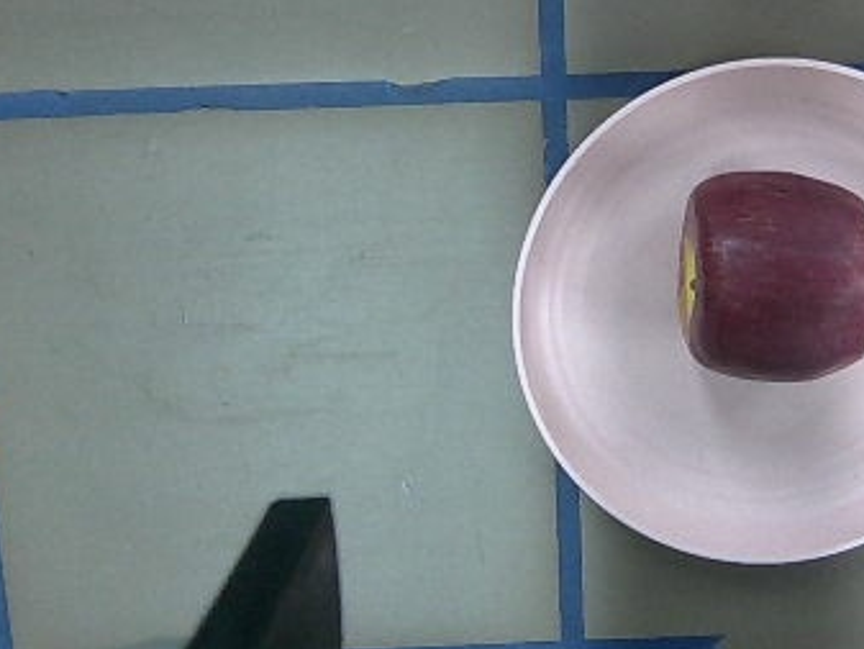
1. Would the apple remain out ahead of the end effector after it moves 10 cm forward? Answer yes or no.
yes
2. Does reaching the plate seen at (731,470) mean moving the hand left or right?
right
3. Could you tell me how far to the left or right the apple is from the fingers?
3.9 cm to the right
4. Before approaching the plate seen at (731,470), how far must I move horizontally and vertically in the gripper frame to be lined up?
3.2 cm to the right / 12.1 cm down
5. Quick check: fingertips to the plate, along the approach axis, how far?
30.8 cm
